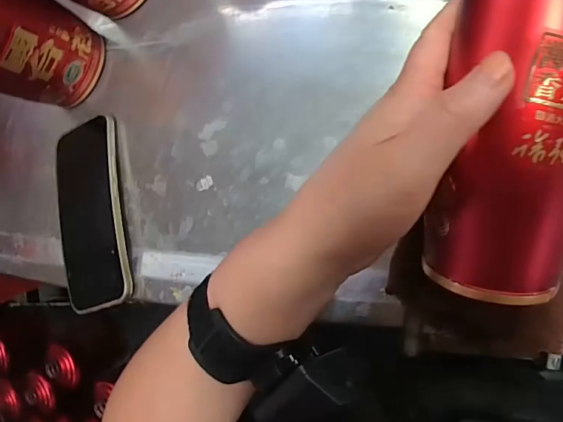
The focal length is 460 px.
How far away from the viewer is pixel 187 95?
1.191 feet

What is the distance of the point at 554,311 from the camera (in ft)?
0.732

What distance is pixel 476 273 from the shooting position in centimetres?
20.7

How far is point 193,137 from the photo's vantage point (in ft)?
1.169

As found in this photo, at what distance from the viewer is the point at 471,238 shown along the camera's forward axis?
0.662 feet

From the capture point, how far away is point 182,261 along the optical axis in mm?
348

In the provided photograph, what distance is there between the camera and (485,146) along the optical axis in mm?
182

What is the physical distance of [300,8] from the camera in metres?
0.336

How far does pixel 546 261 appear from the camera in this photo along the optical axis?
195 mm
